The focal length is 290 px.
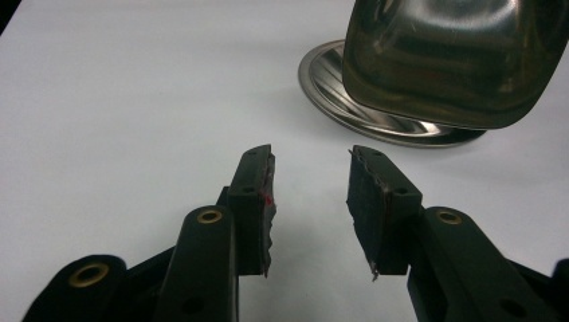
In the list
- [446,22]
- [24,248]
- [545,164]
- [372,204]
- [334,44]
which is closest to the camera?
[372,204]

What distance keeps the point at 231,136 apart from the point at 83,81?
121 millimetres

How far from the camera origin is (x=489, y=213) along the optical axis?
0.500 feet

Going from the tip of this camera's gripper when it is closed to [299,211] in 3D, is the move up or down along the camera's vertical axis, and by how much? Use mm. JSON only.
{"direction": "down", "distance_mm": 23}

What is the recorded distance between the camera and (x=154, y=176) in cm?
15.3

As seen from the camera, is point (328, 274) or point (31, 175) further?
point (31, 175)

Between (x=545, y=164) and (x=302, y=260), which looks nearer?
(x=302, y=260)

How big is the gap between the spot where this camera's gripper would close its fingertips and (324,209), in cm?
4.3

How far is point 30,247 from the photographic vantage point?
0.123 metres

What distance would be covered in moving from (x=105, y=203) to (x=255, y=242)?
0.103 metres

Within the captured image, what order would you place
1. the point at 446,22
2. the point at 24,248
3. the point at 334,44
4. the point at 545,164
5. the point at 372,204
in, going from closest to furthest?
the point at 372,204 < the point at 24,248 < the point at 446,22 < the point at 545,164 < the point at 334,44

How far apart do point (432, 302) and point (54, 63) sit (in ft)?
0.913

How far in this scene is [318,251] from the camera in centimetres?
13.1

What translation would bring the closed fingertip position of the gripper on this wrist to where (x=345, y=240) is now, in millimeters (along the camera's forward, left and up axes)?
(24, -19, -35)

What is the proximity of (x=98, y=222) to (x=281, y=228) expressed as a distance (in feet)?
0.276

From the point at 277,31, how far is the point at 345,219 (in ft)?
0.700

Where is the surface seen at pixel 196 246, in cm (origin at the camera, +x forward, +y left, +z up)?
(6.0, 1.8, -1.8)

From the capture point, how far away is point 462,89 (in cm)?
15.1

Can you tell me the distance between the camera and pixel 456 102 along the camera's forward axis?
15.4 centimetres

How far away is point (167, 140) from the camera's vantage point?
0.564ft

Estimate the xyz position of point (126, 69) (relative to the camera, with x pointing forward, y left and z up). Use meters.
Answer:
(0.221, 0.120, 0.071)

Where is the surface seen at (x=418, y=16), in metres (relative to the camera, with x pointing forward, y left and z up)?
(0.144, -0.066, 0.072)

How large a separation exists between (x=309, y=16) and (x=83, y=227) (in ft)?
0.949

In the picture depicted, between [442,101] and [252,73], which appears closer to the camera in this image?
[442,101]

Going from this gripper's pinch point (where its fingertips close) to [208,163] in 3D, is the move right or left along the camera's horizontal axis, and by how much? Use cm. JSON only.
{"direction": "left", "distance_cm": 5.2}

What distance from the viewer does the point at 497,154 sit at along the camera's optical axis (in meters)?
0.185

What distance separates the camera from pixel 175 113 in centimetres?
19.0
